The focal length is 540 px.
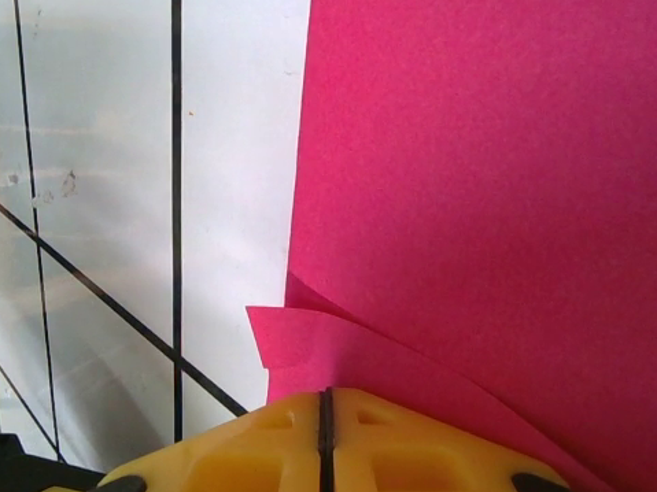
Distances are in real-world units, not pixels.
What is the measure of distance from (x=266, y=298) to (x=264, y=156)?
0.028 meters

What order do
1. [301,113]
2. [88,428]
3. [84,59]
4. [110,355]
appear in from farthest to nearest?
1. [88,428]
2. [110,355]
3. [84,59]
4. [301,113]

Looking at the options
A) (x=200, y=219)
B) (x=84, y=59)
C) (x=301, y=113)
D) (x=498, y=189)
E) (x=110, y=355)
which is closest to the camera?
(x=498, y=189)

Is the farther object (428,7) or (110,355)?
(110,355)

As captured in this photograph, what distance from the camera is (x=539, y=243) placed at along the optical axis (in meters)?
0.065

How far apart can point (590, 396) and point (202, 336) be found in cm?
8.8

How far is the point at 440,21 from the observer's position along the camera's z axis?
0.067 metres

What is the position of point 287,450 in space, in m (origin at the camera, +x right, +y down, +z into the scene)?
(-0.005, 0.026, 0.071)

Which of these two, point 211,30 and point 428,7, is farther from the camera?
point 211,30

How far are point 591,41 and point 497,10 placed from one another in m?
0.012

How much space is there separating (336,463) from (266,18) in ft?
0.231

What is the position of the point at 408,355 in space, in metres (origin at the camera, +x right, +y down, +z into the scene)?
(0.012, 0.016, 0.081)

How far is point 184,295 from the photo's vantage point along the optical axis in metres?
0.130

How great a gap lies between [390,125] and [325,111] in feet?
0.043

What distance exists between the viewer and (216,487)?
0.236ft

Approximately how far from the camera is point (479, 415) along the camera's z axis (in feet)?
0.246

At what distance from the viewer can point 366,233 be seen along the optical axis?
0.084 meters

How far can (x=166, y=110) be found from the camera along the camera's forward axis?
4.67 inches

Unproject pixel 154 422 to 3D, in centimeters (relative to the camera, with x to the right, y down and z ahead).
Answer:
(-5.0, 5.1, 15.7)

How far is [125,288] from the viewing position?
15.3 centimetres

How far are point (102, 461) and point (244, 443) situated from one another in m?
0.154

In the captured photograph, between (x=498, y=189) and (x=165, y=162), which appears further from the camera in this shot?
(x=165, y=162)

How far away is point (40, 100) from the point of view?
0.172 metres
